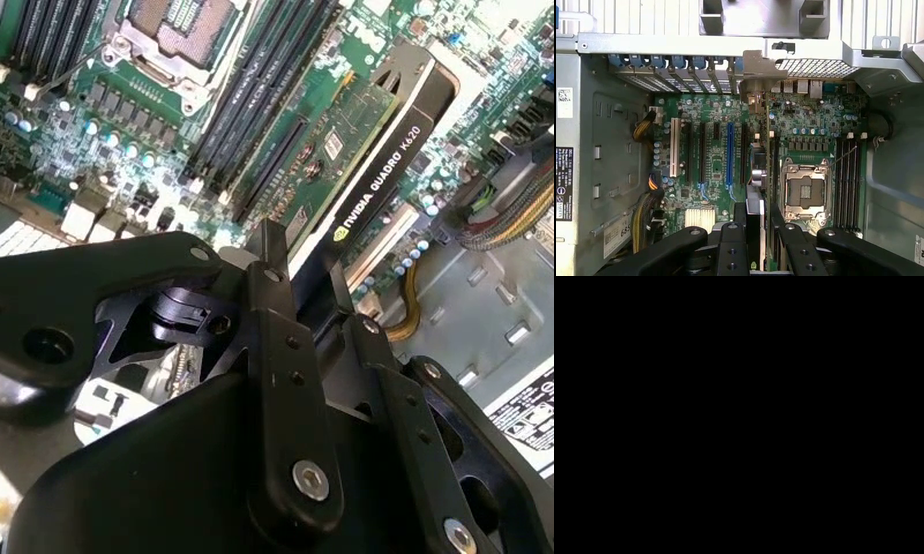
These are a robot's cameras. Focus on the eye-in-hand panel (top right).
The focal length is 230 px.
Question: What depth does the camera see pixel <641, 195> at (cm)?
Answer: approx. 27.0 centimeters

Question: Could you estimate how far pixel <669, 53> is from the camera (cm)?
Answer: approx. 19.1 centimeters

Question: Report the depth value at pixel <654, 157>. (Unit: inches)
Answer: approx. 13.1 inches

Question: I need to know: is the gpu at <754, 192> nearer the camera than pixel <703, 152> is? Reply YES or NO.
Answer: YES

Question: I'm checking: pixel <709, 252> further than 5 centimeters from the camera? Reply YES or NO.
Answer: YES

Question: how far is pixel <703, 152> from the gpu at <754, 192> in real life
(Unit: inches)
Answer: approx. 7.6 inches

